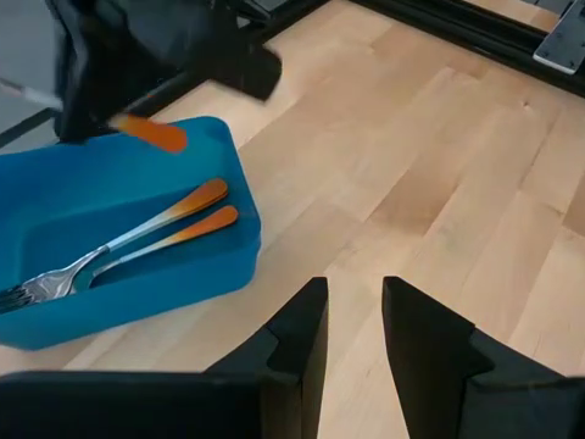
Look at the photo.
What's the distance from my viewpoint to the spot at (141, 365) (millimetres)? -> Roughly 269 mm
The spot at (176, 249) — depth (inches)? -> Roughly 12.3 in
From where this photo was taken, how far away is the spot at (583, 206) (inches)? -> Roughly 13.6 in
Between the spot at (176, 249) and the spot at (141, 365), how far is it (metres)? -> Roughly 0.087 m
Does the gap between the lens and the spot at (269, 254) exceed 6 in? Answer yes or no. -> Yes
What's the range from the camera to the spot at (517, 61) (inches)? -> Roughly 18.0 in
